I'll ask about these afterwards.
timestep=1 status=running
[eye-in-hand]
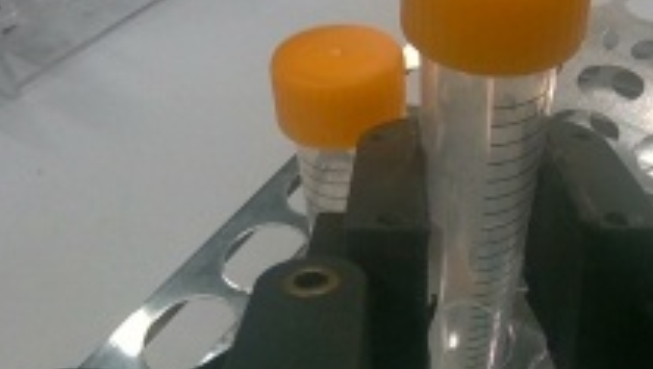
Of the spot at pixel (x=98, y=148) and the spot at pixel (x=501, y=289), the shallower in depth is the spot at pixel (x=501, y=289).
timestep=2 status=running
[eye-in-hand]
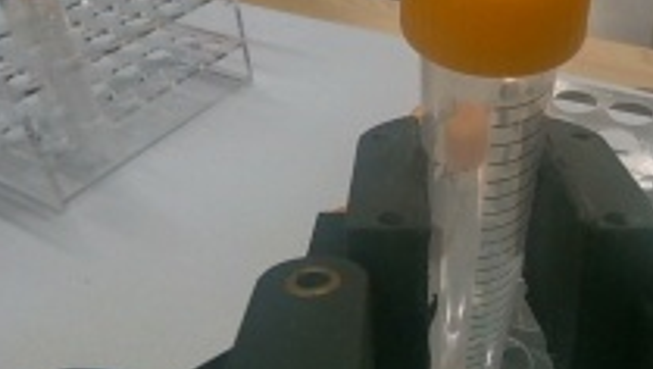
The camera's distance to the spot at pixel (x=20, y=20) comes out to 0.354 m.
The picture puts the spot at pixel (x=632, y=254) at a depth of 0.072 m.
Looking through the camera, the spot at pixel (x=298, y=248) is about 0.335 m away.
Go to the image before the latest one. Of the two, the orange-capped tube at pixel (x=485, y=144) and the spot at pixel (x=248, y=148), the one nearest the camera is the orange-capped tube at pixel (x=485, y=144).
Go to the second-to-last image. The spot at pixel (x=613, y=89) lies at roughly 0.178 m from the camera.
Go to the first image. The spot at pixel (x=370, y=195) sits 0.082 m from the camera.
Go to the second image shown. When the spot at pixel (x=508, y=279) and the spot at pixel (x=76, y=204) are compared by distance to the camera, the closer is the spot at pixel (x=508, y=279).
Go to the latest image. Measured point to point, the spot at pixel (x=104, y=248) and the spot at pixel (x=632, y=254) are 0.317 m apart.
